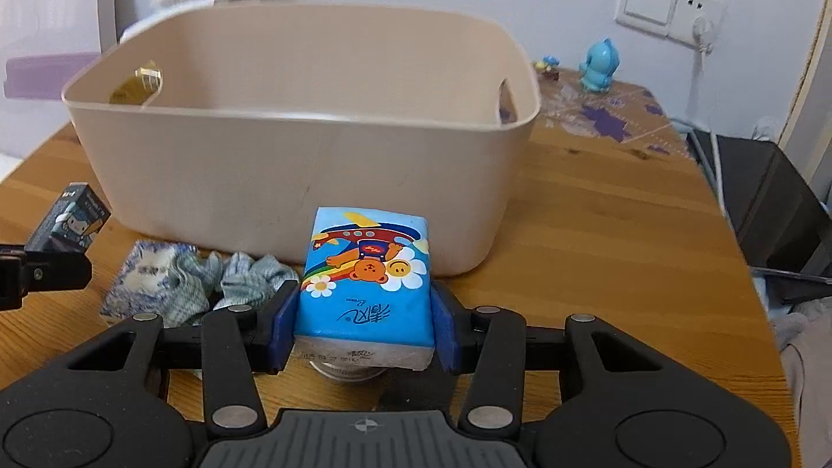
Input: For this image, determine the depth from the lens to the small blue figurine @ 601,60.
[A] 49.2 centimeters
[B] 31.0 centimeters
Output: A
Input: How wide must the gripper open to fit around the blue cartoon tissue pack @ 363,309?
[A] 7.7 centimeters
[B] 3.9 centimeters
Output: B
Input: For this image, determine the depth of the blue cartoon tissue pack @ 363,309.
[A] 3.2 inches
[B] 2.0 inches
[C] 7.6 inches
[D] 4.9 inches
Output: D
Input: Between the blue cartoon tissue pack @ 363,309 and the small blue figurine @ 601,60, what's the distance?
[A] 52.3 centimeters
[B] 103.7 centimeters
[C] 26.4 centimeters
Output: A
